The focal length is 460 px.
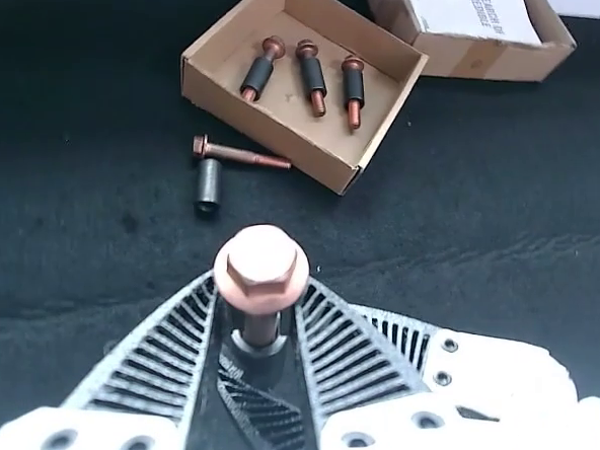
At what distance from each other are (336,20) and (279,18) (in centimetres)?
5.0

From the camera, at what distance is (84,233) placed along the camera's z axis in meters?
0.263

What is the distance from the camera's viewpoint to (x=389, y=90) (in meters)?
0.399

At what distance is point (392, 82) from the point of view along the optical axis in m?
0.405

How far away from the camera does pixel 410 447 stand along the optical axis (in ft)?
0.233

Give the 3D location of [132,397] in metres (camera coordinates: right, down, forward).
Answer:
(-0.031, 0.032, 0.087)

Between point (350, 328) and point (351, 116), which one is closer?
point (350, 328)

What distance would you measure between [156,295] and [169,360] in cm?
18.4

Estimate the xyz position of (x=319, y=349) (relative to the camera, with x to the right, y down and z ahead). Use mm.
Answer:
(4, 27, 99)

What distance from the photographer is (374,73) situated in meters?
0.402

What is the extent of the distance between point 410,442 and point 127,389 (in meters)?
0.053

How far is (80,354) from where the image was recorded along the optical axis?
0.243 meters

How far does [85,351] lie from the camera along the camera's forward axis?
0.244m

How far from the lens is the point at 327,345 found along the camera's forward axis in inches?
3.95

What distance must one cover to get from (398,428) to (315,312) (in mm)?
38

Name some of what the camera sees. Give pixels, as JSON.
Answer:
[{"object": "copper bolt", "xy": [263, 270]}]

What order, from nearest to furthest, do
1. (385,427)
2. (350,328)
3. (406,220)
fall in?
(385,427) < (350,328) < (406,220)

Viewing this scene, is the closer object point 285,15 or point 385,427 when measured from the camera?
point 385,427
